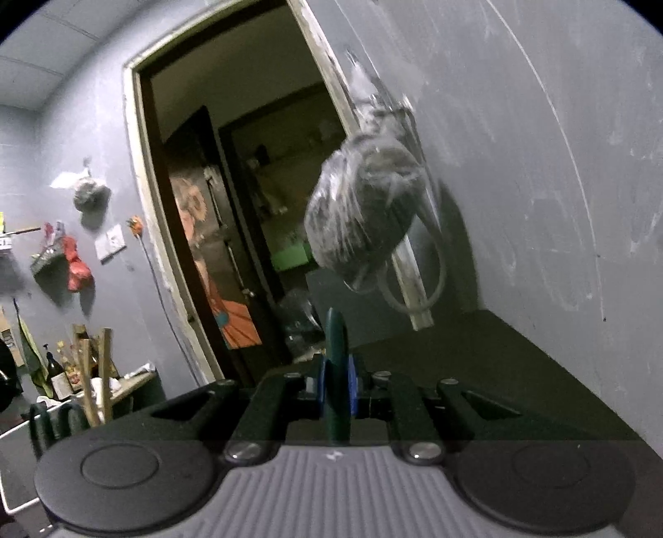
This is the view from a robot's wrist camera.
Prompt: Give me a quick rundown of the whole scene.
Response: The gripper is in a room with scuffed grey walls, facing an open doorway into a darker space. A bulky plastic bag hangs beside the door frame, and smaller bags hang on the wall to the left. Bottles stand together at the lower left.

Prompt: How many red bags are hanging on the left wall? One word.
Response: One

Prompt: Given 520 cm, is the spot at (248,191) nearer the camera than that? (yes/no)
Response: Yes.

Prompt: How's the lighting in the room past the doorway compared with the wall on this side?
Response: It's noticeably dimmer through the doorway than on the grey wall here.

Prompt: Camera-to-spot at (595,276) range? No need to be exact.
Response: 20 cm.

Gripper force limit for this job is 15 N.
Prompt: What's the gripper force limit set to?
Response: The gripper force limit is 15 N.

